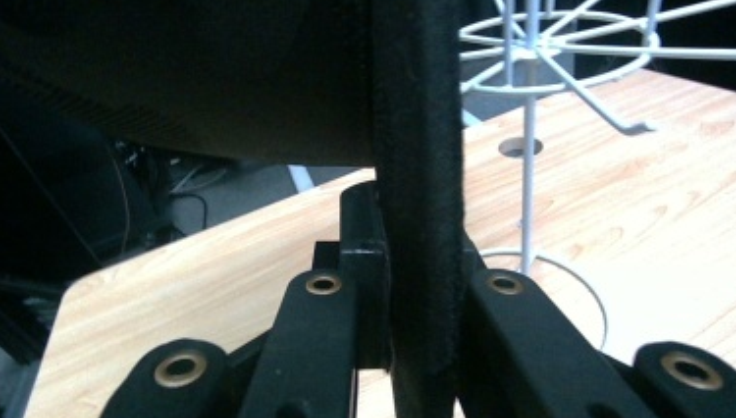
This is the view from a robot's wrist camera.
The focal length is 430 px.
[request] Estimate how far point [46, 173] lies from point [201, 212] in the physical scene.
[reply] About 0.573 m.
[request] Which one's nearer, point [55, 126] or point [201, 212]?
[reply] Point [55, 126].
[request] I'm trying to tell which is farther from the camera, point [46, 173] or point [252, 173].
[reply] Point [252, 173].
[request] Distance of point [489, 167] from the lens?
[reply] About 0.491 m.
